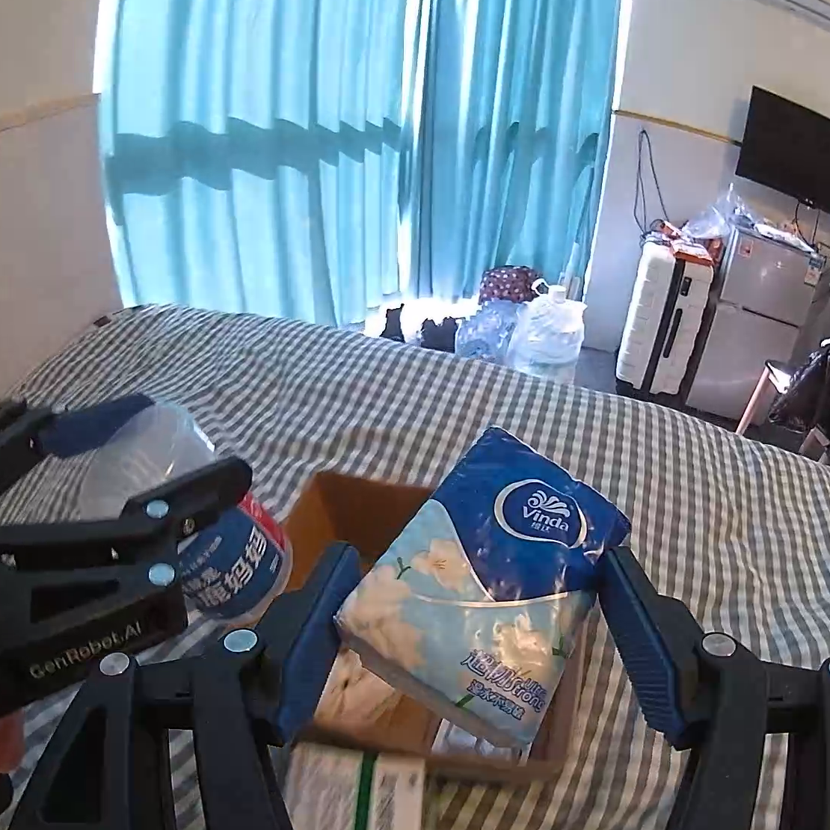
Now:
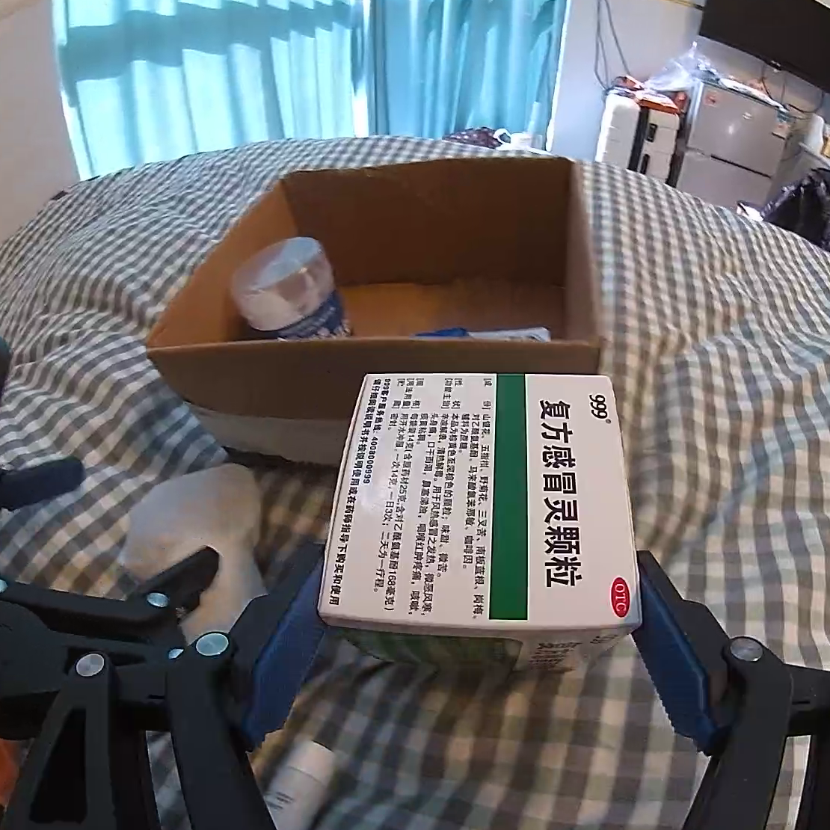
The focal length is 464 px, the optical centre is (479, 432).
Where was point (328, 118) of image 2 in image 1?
[373, 248]
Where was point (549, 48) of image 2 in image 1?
[591, 186]
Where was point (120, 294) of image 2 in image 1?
hidden
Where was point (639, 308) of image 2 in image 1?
hidden
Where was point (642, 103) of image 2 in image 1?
[678, 255]
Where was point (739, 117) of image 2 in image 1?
[771, 267]
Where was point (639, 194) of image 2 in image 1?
[662, 444]
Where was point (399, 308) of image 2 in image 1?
hidden
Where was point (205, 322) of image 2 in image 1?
hidden
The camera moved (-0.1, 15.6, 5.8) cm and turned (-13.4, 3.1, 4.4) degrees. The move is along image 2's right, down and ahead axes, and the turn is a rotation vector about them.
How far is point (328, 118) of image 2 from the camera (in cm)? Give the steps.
Match in image 1: (373, 248)
Lens distortion: too large to triangulate
Depth by eye ≈ 159.9 cm
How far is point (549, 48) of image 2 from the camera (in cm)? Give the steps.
Match in image 1: (591, 186)
Lens distortion: too large to triangulate
Depth by eye ≈ 155.2 cm
